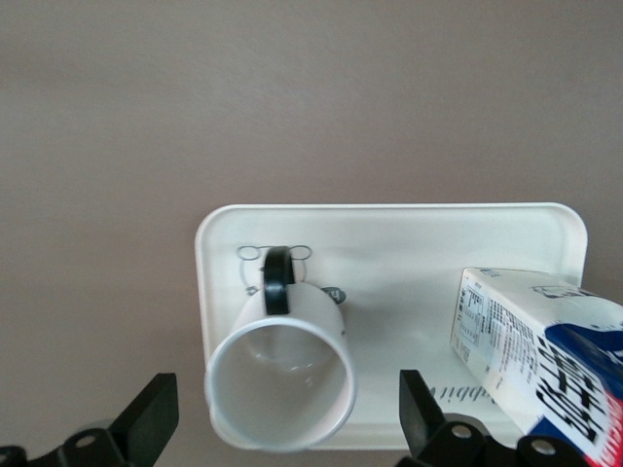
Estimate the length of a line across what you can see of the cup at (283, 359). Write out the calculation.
Physical span: about 8.7 cm
Endpoints: (231, 331), (354, 397)
Span in pixels = sqrt((354 - 231)^2 + (397 - 331)^2) = 140 px
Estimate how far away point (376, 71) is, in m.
0.281
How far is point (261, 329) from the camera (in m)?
0.314
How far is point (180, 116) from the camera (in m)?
0.287
